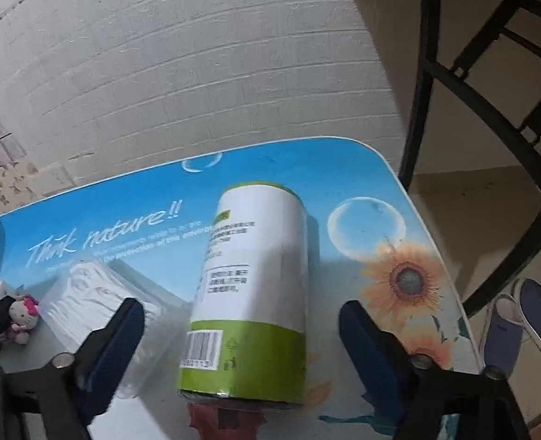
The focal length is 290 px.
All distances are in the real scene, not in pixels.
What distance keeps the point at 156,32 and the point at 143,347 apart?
59.2cm

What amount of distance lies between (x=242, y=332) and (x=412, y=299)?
0.10 m

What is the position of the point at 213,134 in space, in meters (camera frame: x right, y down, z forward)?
(-0.140, -0.213, 0.678)

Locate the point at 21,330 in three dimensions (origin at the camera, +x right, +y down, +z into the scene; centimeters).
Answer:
(-16.1, 7.3, 12.2)

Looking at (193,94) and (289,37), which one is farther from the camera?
(193,94)

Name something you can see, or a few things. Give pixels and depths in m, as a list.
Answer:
- little cat toy (23,315): 0.127 m

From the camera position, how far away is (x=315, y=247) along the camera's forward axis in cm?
16.1

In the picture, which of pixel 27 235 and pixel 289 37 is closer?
pixel 27 235

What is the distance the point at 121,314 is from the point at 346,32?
64.1cm

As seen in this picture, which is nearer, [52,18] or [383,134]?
[52,18]

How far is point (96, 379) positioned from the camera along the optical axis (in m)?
0.06

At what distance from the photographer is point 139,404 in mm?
108

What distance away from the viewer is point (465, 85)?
0.36 metres

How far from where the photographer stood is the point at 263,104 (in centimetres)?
62.7

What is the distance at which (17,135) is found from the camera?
0.55 m

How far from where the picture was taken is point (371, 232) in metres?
0.16

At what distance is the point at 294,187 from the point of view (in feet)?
0.64

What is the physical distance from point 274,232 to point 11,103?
0.84 meters
